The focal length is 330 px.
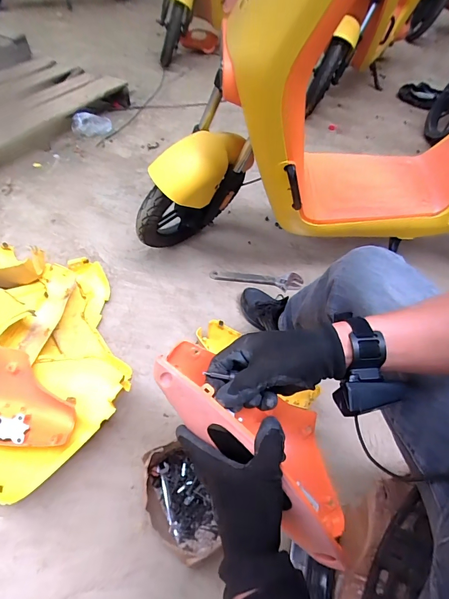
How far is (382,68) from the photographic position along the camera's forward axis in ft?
6.561

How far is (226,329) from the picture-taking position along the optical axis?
856mm

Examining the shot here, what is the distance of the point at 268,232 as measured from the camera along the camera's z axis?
1.267 m

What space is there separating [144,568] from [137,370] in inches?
16.47

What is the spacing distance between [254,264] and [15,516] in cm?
90.0

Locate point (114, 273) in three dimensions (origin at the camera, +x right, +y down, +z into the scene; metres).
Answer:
(-0.364, -0.085, 1.079)

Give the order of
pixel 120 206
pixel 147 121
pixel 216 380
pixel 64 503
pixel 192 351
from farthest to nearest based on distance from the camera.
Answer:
pixel 147 121 → pixel 120 206 → pixel 64 503 → pixel 192 351 → pixel 216 380

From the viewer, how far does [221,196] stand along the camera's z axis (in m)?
0.924

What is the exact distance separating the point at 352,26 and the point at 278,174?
1.163 m

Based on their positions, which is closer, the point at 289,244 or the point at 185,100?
the point at 289,244

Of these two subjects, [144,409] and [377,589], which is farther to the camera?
[144,409]

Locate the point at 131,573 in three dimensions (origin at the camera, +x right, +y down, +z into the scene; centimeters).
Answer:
(-17.7, 52.2, 62.4)

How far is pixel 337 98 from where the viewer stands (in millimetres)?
1789

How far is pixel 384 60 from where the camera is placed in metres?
2.006

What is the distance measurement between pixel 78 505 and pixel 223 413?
55.5 cm

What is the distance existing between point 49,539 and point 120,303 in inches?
23.05

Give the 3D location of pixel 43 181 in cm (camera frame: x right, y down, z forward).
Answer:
(-77.3, -50.5, 139.7)

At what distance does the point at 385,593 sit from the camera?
0.470m

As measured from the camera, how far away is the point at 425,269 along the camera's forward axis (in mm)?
1192

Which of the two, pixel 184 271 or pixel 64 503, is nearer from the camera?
pixel 64 503

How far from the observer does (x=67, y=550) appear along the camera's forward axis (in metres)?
0.633

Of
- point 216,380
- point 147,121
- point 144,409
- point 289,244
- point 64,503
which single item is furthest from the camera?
point 147,121

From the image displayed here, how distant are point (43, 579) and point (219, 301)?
735mm
